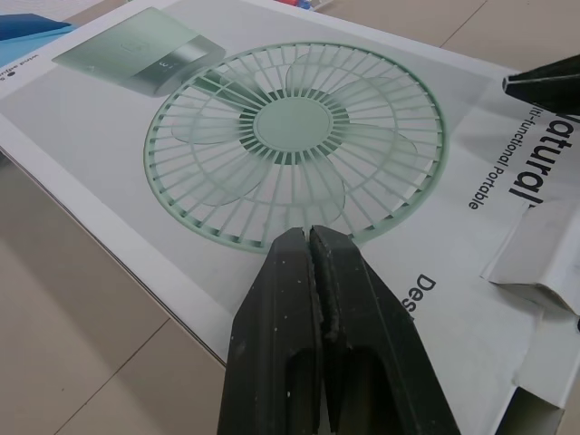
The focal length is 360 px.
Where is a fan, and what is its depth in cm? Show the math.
Pixel: (304, 135)
Endpoints: (144, 161), (444, 130)
Span in the image = √((444 - 144)² + (161 - 130)²) = 302 px
Physical span ≈ 11.1 cm
Distance from the camera = focal length × physical span / span in the image = 360 × 11.1 / 302 = 13.2 cm
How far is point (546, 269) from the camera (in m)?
0.090
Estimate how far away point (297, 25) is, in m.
0.180
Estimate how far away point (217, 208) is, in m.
0.117
